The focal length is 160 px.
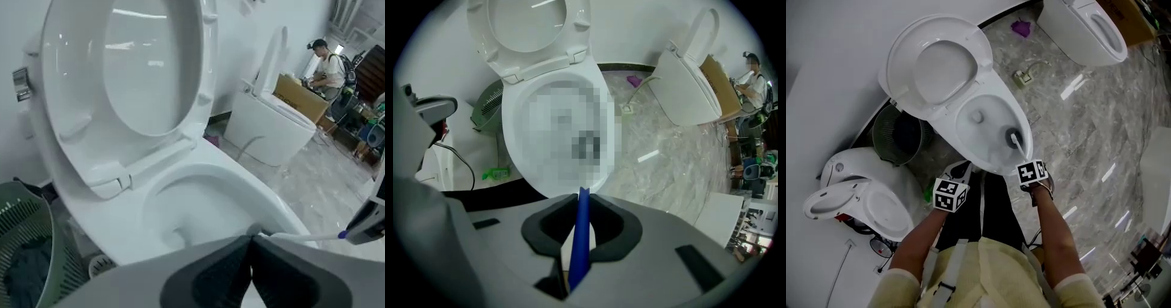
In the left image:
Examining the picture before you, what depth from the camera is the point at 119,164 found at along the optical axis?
0.293 metres

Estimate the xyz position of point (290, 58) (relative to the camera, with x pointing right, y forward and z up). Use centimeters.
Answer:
(135.5, 183.6, 148.0)

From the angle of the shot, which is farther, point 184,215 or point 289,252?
point 184,215

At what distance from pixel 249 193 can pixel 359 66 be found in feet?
17.724

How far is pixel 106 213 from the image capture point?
10.52 inches

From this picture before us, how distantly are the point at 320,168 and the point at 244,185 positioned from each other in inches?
63.39

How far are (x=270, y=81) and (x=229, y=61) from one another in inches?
15.73

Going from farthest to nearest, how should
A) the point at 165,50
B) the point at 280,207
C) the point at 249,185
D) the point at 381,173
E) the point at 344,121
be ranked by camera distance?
1. the point at 344,121
2. the point at 249,185
3. the point at 280,207
4. the point at 165,50
5. the point at 381,173

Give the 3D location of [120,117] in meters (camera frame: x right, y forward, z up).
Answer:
(-0.108, 0.239, 0.053)

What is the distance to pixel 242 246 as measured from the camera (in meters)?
0.085

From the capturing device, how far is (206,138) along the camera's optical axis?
1.231 metres

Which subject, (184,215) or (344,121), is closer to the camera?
(184,215)

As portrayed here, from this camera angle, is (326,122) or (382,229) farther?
(326,122)

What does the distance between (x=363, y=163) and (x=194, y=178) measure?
4.080m

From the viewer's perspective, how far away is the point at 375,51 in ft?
6.104

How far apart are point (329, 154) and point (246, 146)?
5.949 feet

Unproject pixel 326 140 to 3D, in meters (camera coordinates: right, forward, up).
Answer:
(2.616, 2.343, 0.307)

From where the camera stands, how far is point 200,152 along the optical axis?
458 mm

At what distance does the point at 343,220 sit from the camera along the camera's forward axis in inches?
32.33

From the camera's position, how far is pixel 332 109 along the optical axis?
8.650 ft

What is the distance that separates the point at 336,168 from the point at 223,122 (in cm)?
167.8

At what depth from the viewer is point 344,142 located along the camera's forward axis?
8.218ft

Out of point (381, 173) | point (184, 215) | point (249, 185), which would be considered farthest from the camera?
point (184, 215)
